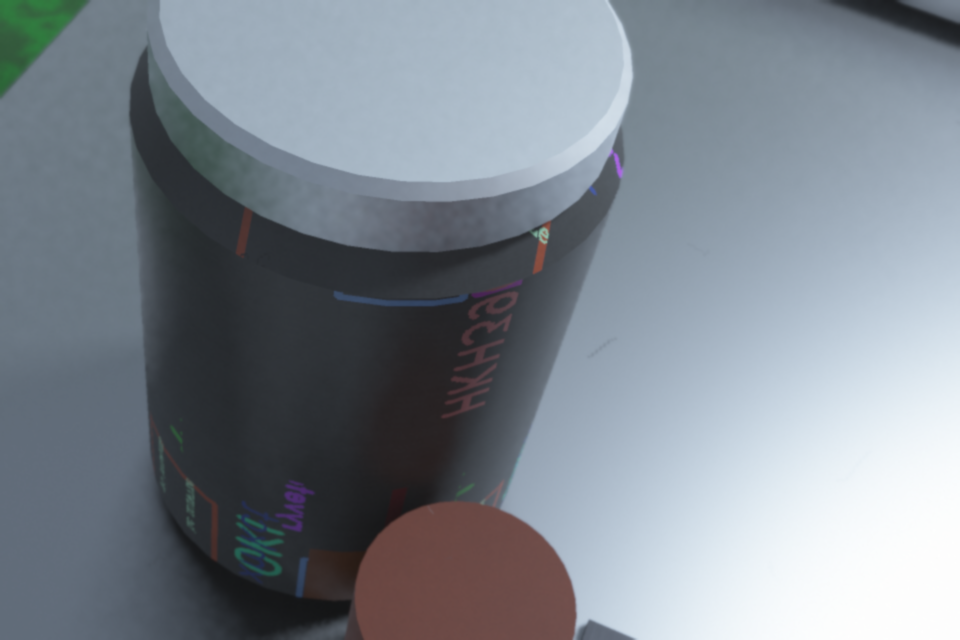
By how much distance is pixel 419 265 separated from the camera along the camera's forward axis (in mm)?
189

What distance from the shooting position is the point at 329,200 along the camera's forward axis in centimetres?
17.8

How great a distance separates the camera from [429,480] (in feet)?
0.773

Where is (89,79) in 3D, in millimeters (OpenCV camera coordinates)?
(-117, -72, 365)

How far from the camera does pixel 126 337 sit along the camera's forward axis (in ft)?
1.014

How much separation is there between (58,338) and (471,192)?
16.5 cm

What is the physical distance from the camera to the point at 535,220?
192 mm

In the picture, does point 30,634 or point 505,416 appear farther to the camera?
point 30,634

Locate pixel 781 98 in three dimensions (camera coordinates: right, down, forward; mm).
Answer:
(103, -76, 417)

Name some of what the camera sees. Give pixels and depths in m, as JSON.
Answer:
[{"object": "jar", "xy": [360, 257], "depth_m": 0.187}]

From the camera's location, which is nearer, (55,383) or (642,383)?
(55,383)

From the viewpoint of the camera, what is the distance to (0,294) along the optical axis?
31.1 cm

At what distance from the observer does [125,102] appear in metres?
0.361

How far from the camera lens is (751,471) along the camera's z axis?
12.46 inches

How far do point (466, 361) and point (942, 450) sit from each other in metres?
0.181

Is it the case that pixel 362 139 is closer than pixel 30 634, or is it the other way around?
pixel 362 139

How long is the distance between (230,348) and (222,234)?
0.085ft

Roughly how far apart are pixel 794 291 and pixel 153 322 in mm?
203
